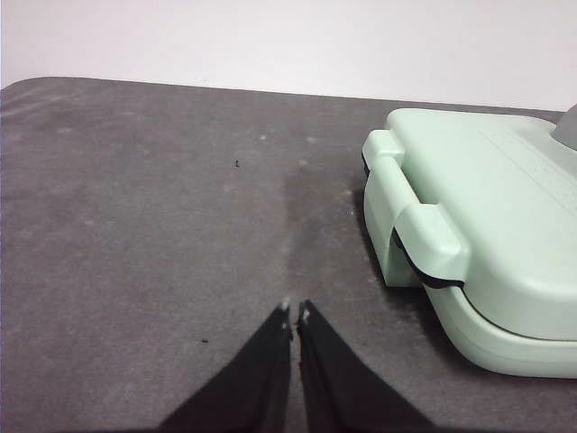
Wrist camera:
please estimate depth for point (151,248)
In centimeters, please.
About 32.3 centimeters.
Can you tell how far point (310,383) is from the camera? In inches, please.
About 3.9 inches.
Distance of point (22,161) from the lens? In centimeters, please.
About 42.1 centimeters.
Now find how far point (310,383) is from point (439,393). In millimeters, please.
About 173 millimeters.
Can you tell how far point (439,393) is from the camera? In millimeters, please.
About 239 millimeters.
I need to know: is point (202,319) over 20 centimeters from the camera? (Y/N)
Y.
